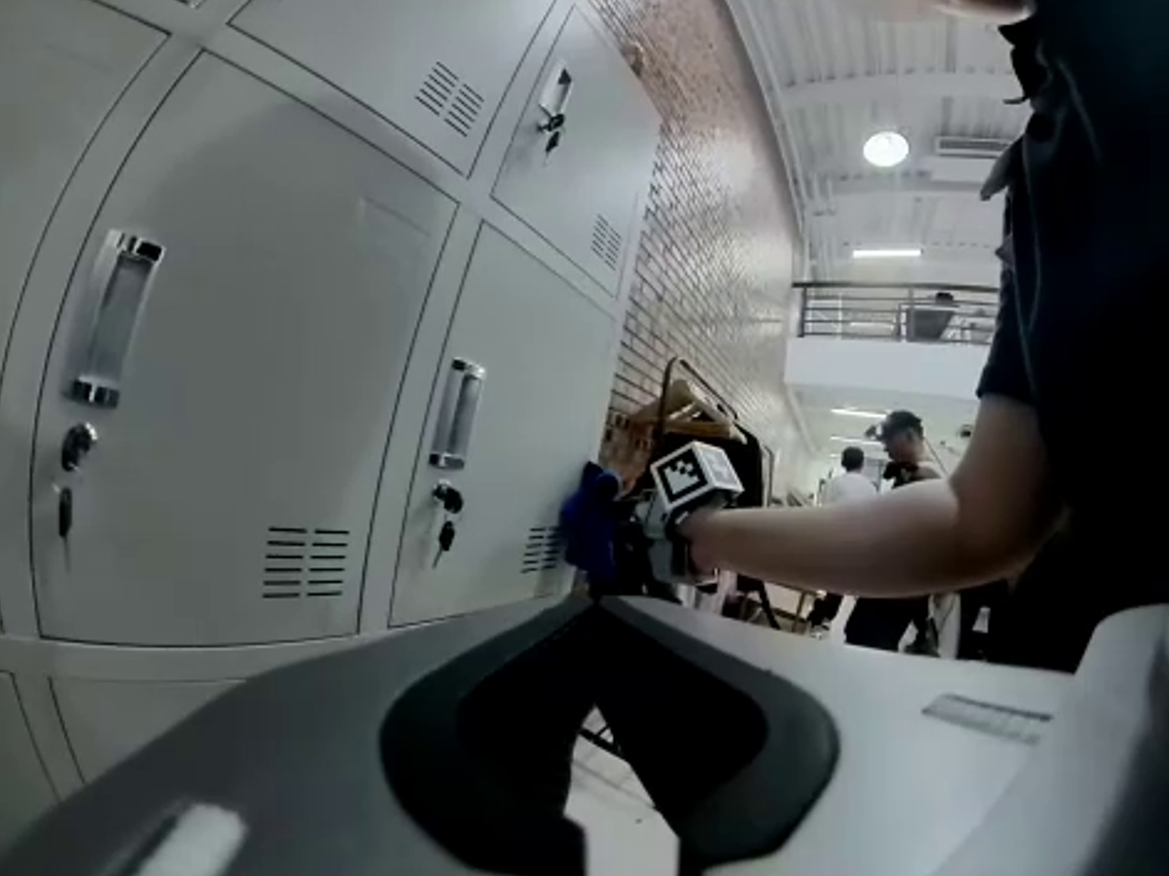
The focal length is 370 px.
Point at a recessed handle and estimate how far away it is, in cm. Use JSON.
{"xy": [462, 393], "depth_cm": 36.1}
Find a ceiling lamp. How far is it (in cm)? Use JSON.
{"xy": [887, 145], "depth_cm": 316.3}
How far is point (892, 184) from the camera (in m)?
3.522
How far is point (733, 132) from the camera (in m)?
2.533
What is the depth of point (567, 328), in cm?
48.1
